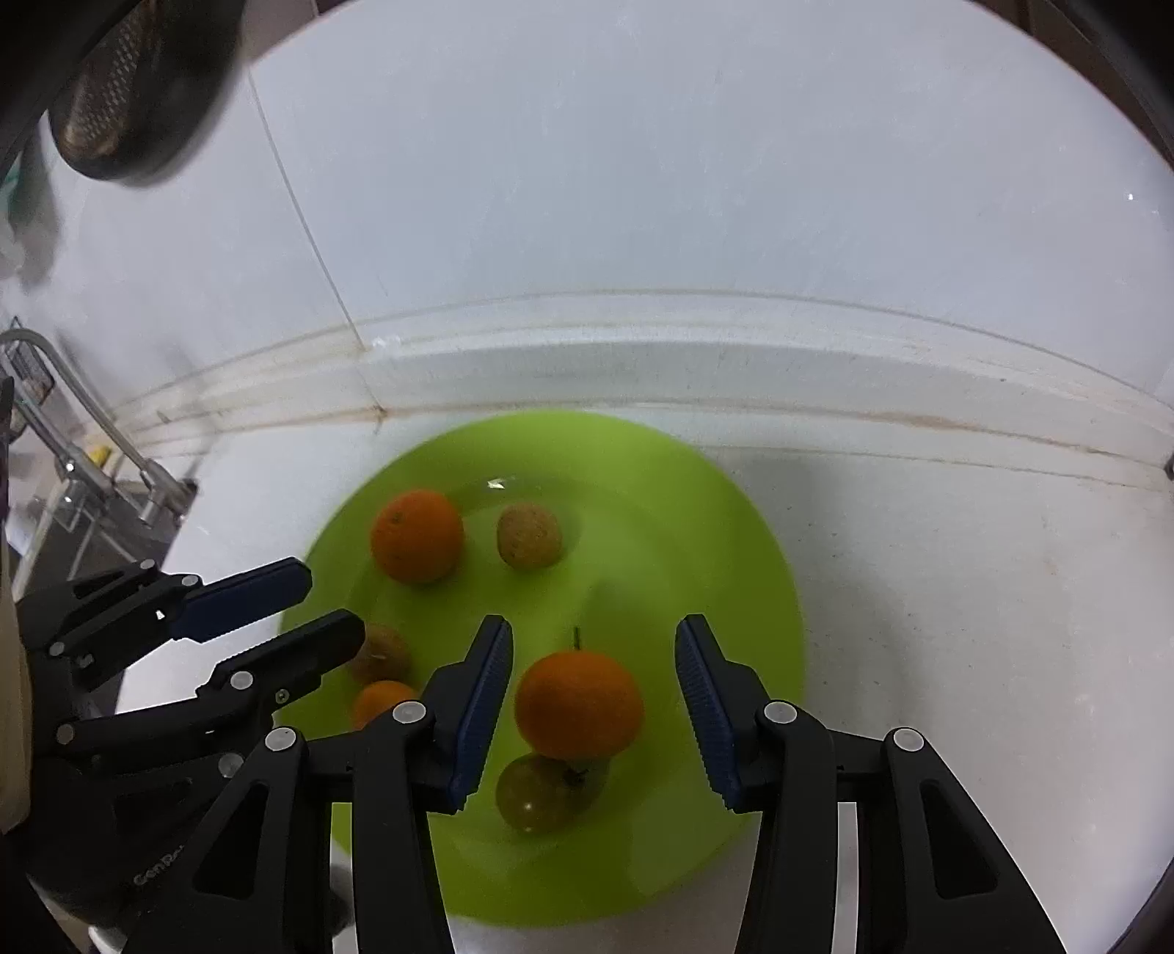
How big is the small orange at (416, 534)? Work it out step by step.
Real span ≈ 3.9 cm
Edges: (416, 489), (416, 584)
Span in pixels = 584 − 489 = 95 px
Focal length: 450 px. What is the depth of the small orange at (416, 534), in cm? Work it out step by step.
Depth = focal length × real span / span in pixels = 450 × 3.9 / 95 = 18.5 cm
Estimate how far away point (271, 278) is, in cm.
19.9
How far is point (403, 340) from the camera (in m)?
0.236
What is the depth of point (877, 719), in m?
0.135
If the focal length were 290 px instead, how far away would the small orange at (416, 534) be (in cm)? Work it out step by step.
Depth = focal length × real span / span in pixels = 290 × 3.9 / 95 = 11.9 cm
